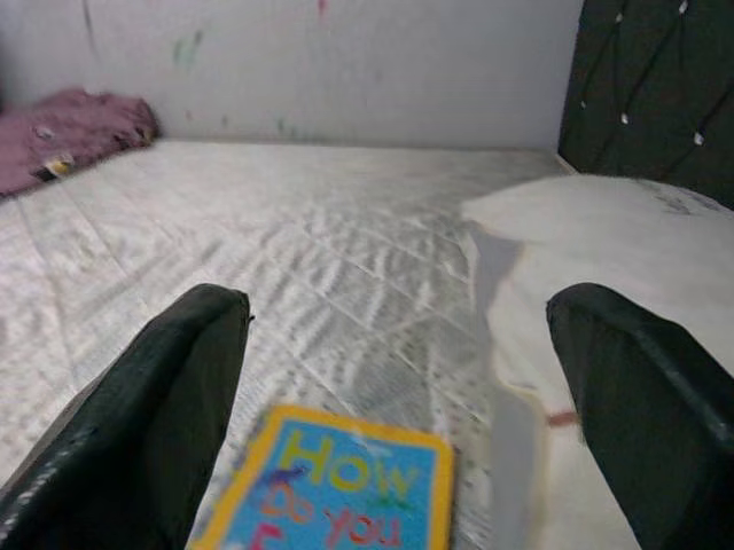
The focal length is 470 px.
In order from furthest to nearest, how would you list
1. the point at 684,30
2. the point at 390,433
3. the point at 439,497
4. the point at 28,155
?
the point at 28,155 > the point at 684,30 > the point at 390,433 > the point at 439,497

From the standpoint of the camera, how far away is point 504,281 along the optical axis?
1.353ft

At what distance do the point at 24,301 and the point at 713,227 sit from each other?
2.513 feet

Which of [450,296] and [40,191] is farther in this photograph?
[40,191]

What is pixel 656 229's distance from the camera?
15.15 inches

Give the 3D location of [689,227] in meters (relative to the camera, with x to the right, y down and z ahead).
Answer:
(0.263, -0.035, 0.383)

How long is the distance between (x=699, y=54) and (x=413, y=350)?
0.606 meters

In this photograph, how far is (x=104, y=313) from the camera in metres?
0.572

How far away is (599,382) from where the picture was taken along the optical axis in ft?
0.279

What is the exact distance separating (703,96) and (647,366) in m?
0.768

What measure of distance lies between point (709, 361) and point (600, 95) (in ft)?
3.695

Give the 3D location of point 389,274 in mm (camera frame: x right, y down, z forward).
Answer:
(28, 7, 666)

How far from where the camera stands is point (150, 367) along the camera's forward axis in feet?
0.208

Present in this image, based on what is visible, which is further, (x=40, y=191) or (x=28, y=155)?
(x=28, y=155)

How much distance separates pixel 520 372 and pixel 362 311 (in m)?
0.284

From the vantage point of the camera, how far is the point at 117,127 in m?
1.345

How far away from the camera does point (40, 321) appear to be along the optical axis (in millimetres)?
558

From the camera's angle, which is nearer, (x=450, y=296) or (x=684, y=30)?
(x=450, y=296)

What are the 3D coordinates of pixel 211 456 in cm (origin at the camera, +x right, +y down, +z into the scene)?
(-2.9, 3.4, 8.4)

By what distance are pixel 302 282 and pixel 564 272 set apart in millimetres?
368

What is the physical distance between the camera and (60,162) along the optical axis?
1142 millimetres

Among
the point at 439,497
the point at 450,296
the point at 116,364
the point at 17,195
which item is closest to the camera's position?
the point at 116,364

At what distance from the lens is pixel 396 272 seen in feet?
2.211
